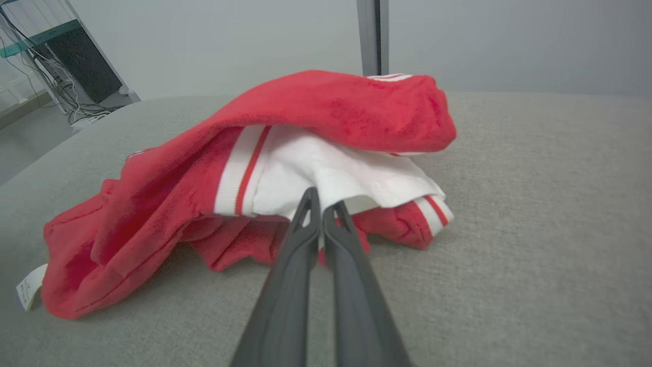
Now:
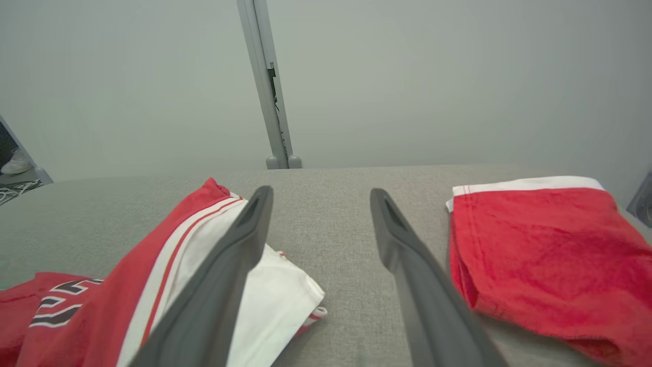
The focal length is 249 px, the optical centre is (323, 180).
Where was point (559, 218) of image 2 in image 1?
out of view
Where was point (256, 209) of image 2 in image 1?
on the gripper
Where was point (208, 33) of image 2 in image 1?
out of view
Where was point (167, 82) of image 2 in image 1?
out of view
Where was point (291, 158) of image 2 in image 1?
hidden
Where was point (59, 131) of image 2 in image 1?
[144, 52]
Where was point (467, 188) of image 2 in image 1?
out of view
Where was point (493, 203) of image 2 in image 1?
out of view
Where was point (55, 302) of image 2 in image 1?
moved
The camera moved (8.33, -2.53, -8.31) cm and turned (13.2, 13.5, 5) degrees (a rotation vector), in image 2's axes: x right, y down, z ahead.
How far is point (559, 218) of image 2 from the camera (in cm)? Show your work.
Same point in image 1: out of view, so can't triangulate
Depth ≈ 20.2 cm
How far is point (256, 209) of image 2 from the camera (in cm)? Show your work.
Same point in image 1: it moves with the camera, so can't triangulate
Depth ≈ 8.9 cm
